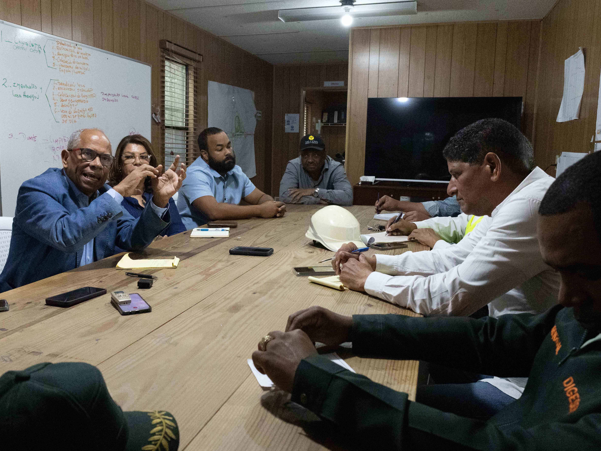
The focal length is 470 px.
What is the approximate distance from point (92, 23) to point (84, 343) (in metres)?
3.45

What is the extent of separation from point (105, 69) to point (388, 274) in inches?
127

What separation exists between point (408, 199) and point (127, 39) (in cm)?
301

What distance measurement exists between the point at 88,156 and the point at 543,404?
5.68 feet

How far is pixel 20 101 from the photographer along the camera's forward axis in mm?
3087

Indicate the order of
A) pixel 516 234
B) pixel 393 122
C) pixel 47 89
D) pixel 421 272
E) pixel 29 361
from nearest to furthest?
pixel 29 361 → pixel 516 234 → pixel 421 272 → pixel 47 89 → pixel 393 122

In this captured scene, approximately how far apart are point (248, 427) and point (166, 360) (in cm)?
28

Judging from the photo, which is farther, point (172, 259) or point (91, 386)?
point (172, 259)

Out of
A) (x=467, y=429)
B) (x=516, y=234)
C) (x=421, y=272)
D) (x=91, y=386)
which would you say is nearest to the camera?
(x=91, y=386)

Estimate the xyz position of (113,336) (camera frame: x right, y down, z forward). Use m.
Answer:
(-0.41, 0.25, 1.04)

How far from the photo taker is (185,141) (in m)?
5.14

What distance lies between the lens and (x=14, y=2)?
3.02 m

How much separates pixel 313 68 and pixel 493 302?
20.1 feet

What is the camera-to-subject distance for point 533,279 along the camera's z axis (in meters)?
1.32

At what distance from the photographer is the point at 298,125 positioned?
23.3 ft

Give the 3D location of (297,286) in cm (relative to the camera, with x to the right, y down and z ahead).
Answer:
(-1, 19, 148)

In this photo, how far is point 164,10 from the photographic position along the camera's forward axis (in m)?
4.52

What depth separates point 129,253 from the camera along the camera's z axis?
1.92 meters

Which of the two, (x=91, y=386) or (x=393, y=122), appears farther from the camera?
(x=393, y=122)

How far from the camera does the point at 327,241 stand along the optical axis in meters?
2.06

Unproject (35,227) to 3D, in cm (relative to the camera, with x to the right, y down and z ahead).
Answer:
(-92, 1, 162)

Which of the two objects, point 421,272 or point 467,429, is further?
point 421,272

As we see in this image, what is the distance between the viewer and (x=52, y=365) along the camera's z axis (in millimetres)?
512
